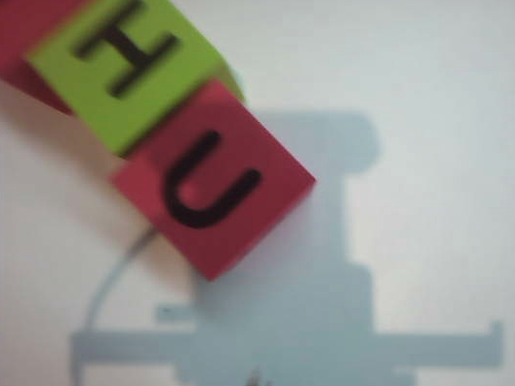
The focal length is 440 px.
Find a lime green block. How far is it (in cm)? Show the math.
Position in the image: (120, 100)
Edges: (84, 120), (192, 26)
Size in pixels = sqrt((192 - 84)^2 + (120 - 26)^2) = 143 px
True size ≈ 5.1 cm
Distance from the camera = focal length * true size / size in pixels = 440 * 5.1 / 143 = 15.7 cm
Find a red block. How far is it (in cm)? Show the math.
Position in the image: (211, 177)
Edges: (160, 126), (264, 233)
Size in pixels = sqrt((264 - 160)^2 + (233 - 126)^2) = 149 px
True size ≈ 5.3 cm
Distance from the camera = focal length * true size / size in pixels = 440 * 5.3 / 149 = 15.7 cm
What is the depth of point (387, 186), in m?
0.20
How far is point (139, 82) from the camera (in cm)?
15.6
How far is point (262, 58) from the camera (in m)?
0.21
